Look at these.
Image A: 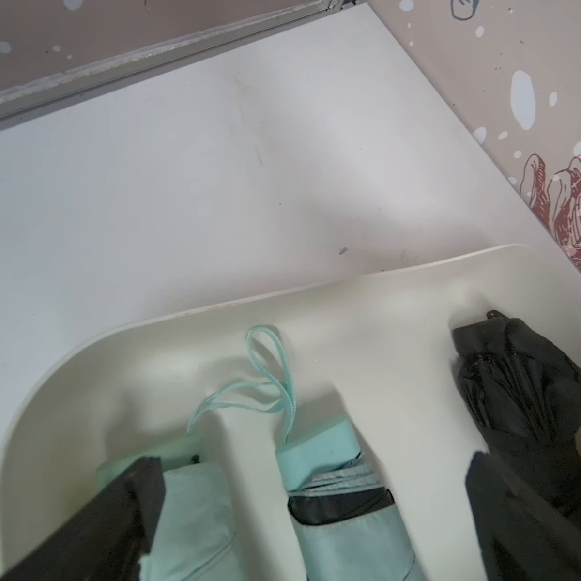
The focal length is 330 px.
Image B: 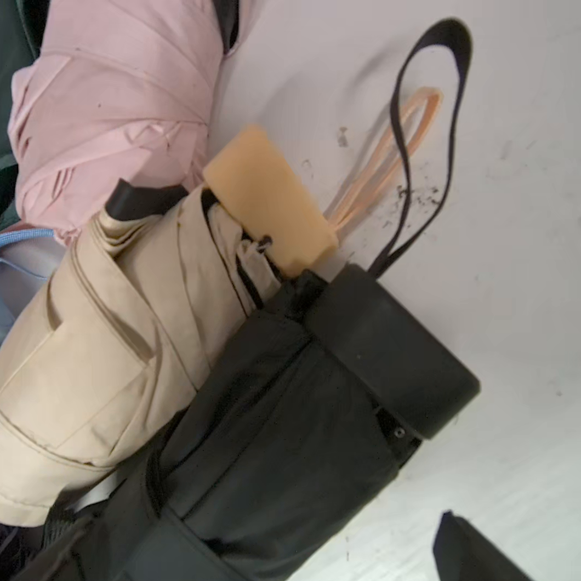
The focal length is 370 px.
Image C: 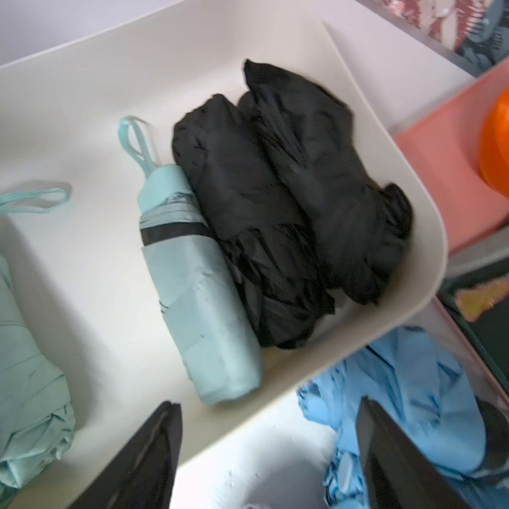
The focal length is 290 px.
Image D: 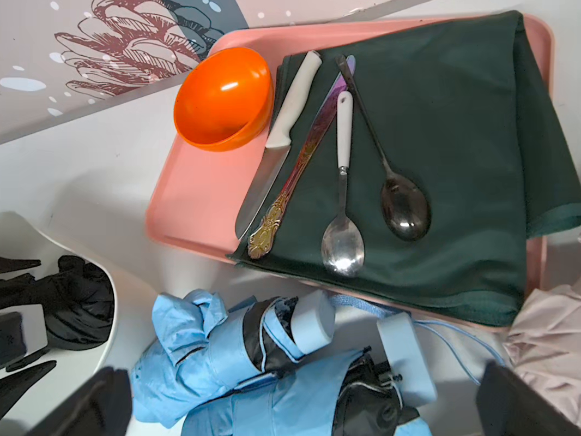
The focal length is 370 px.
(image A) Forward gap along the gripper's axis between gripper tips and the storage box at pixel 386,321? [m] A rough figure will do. 0.17m ahead.
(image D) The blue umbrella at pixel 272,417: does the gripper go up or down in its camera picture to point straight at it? Head down to aim at the blue umbrella at pixel 272,417.
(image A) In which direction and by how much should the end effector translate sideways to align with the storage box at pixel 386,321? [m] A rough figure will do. 0.06m right to line up with the storage box at pixel 386,321.
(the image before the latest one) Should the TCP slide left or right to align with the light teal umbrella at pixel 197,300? Left, I think.
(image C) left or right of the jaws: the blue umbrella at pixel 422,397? I'd say right.
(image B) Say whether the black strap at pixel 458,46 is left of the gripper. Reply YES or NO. NO
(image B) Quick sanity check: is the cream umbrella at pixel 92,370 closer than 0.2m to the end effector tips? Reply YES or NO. YES
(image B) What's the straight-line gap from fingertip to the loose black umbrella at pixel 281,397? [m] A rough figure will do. roughly 0.03m
